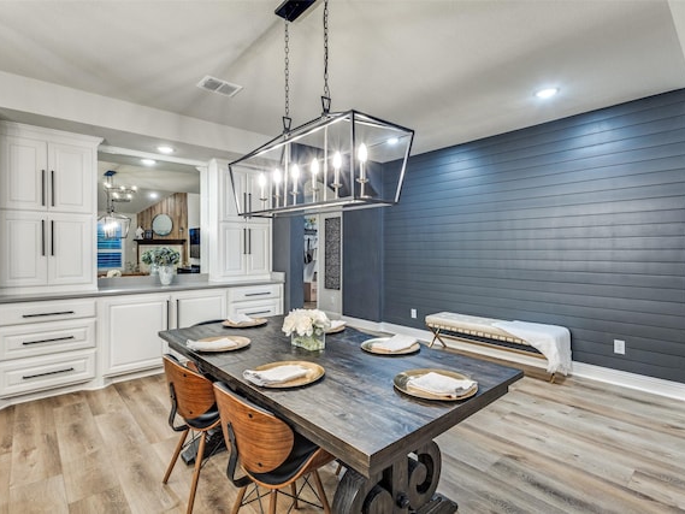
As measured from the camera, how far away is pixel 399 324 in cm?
554

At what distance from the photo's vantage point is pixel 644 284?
325 centimetres

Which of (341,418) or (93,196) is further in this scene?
(93,196)

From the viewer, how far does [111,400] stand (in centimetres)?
330

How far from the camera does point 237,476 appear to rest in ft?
7.16

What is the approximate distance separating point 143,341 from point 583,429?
3981mm

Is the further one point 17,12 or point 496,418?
point 496,418

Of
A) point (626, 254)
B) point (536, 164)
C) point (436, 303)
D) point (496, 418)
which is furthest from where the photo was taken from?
point (436, 303)

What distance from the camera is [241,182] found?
4.58m

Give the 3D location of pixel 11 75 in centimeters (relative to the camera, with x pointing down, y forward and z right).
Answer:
(-144, 297, -261)

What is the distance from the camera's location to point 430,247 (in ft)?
16.6

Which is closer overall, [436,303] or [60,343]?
[60,343]

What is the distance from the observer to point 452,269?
4.81 m

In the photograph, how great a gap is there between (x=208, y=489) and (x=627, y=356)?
3667mm

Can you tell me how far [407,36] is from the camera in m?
2.42

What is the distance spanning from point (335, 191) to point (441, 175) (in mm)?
3289

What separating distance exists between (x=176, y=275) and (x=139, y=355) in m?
1.02

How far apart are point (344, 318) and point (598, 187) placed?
4.13m

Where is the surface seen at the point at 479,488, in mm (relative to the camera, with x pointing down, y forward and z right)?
(1295, 2031, 771)

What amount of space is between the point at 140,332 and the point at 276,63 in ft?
9.46

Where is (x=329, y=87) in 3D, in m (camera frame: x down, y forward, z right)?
(-1.46, 3.16, -0.11)

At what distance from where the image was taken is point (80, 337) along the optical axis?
3.46 meters

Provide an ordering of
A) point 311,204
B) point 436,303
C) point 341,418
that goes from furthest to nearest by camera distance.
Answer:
point 436,303, point 311,204, point 341,418
